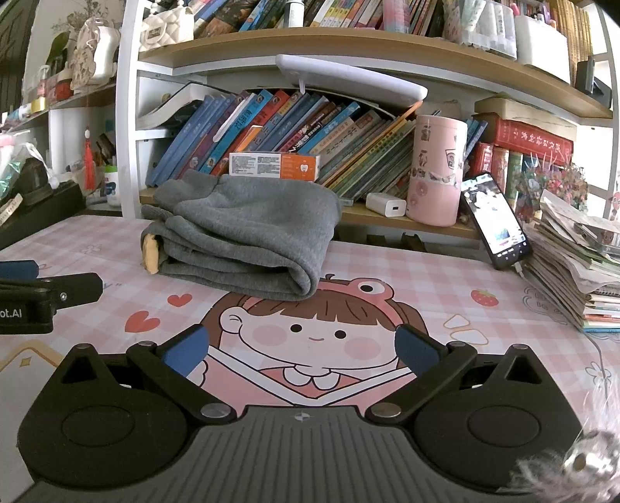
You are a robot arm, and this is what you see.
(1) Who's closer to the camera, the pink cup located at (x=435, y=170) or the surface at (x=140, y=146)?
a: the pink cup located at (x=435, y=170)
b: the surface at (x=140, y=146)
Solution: a
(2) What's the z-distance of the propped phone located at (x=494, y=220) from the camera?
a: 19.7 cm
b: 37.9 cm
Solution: b
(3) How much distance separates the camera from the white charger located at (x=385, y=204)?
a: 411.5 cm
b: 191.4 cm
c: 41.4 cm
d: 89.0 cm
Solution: c
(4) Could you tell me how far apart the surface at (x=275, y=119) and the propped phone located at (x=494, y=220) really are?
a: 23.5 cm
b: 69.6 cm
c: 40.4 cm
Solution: c
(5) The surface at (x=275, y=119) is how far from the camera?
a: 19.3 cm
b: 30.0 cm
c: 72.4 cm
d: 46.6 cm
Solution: d
